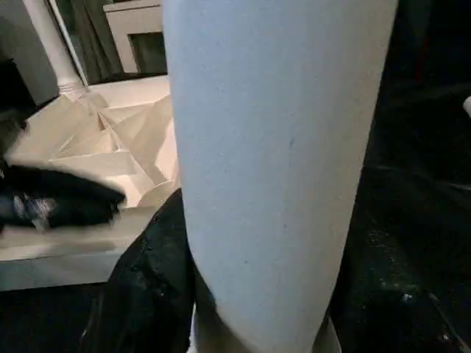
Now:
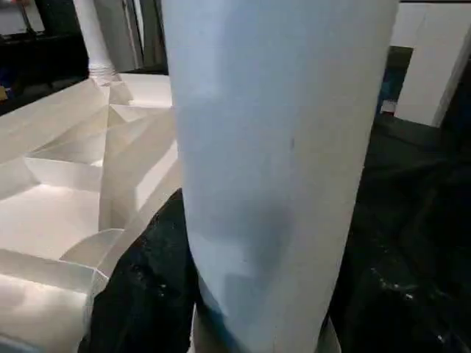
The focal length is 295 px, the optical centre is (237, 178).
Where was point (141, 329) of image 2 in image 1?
on the gripper
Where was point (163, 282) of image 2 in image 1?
on the gripper
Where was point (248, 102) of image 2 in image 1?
out of view
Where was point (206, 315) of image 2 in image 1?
on the gripper
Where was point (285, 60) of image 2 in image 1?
out of view
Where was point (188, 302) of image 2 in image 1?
on the gripper
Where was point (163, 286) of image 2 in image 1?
on the gripper
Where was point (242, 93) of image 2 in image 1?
out of view
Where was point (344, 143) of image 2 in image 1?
out of view
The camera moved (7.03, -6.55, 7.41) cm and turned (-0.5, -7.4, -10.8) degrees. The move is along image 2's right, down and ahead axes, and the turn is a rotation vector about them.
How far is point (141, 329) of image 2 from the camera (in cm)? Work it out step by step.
In image 1: it moves with the camera, so can't triangulate
Depth by eye: about 5.5 cm
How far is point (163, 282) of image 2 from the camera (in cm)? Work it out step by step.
In image 1: it moves with the camera, so can't triangulate
Depth by eye: about 6.3 cm
